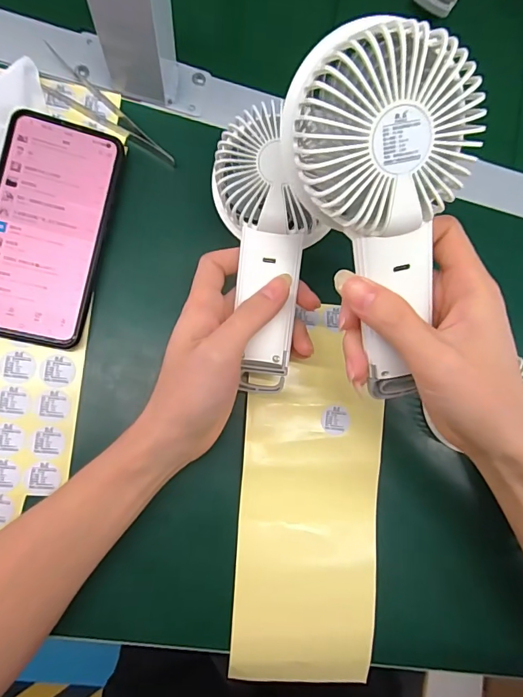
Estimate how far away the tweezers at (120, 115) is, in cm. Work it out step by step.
Edges: (45, 44), (175, 162)
True size across the line of sight: about 13.3 cm
Size in the image = sqrt((175 - 45)^2 + (162 - 44)^2) = 176 px
Focal length: about 430 px
Depth = focal length * true size / size in the image = 430 * 13.3 / 176 = 32.5 cm
